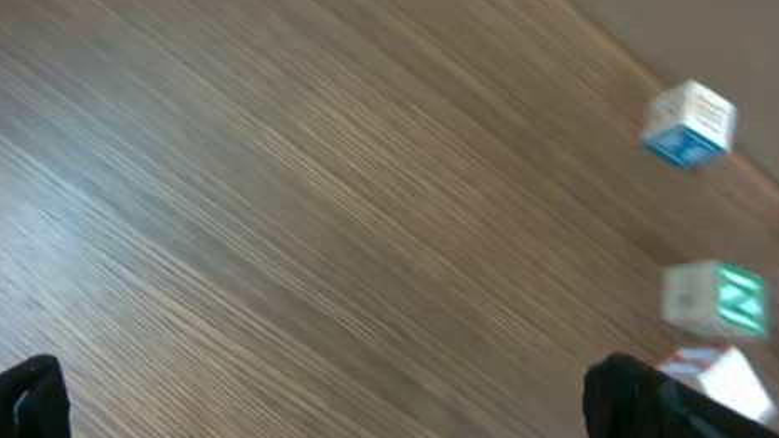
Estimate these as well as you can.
How far away along the pointing direction is the pale cube seen at x=712, y=368 from the gripper fingertips? In meters, please.
0.116
Looking at the image, how far left or right of the fingertips is the pale cube seen at x=712, y=368? In meters, please. Positive means right.
0.173
